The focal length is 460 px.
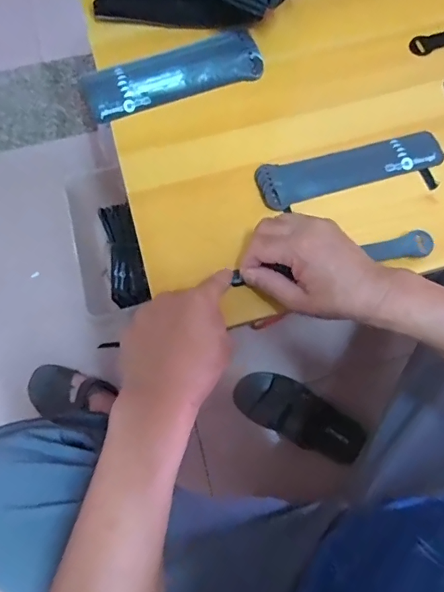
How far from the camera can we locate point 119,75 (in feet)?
1.642

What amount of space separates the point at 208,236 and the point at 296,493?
0.707 metres

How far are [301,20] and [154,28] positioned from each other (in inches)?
7.14

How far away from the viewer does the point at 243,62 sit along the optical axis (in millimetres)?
511

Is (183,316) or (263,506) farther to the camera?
(263,506)

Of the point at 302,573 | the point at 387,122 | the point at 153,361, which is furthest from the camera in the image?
the point at 387,122

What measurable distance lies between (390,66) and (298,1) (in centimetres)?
14.1

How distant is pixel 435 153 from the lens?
1.602ft

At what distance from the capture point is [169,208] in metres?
0.483

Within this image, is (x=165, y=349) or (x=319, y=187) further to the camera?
(x=319, y=187)

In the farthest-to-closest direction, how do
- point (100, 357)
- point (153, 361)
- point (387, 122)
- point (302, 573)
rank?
1. point (100, 357)
2. point (387, 122)
3. point (302, 573)
4. point (153, 361)

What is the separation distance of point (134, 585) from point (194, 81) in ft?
1.564

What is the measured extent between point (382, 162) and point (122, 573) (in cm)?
44.0

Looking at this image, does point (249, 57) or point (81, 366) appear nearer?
point (249, 57)

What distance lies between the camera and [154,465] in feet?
1.010

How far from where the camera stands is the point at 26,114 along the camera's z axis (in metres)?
1.081

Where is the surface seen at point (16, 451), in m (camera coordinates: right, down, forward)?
(-0.185, 0.139, 0.417)

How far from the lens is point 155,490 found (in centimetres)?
30.1

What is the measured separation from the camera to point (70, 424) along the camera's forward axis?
572 millimetres

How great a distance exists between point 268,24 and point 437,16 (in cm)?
21.4

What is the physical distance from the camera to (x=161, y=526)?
11.48 inches

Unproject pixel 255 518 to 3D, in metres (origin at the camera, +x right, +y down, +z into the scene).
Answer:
(0.034, 0.226, 0.473)

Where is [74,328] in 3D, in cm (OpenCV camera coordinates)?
(-31.0, 6.7, 96.5)
